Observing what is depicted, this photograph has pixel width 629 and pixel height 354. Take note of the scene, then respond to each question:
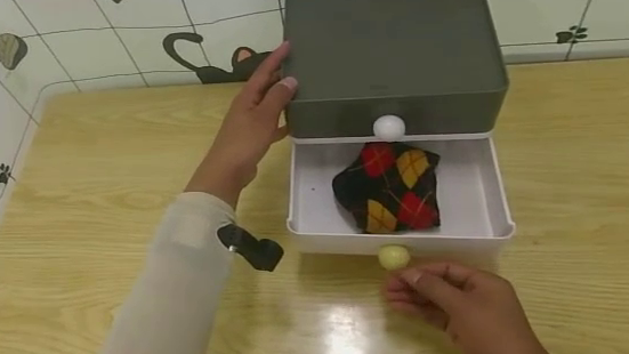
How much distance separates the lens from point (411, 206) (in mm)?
576

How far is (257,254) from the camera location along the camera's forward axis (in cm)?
50.9

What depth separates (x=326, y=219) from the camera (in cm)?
59.2

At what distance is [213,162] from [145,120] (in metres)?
0.333

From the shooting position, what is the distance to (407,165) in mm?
587

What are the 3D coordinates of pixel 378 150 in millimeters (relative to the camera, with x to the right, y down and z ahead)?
(65, -32, 603)

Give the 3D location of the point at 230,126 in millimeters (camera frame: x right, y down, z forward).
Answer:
(-78, -53, 509)

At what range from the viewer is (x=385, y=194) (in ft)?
1.913

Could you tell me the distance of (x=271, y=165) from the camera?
31.53 inches

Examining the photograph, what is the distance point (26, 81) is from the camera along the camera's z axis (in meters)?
0.755

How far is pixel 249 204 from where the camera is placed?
2.364ft

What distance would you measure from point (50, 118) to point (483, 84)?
2.067 feet

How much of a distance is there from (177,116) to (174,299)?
42.6 centimetres

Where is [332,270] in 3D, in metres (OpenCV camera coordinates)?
(0.018, 0.120, 0.660)

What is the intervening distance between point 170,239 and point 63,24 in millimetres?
432

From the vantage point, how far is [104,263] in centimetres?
66.8
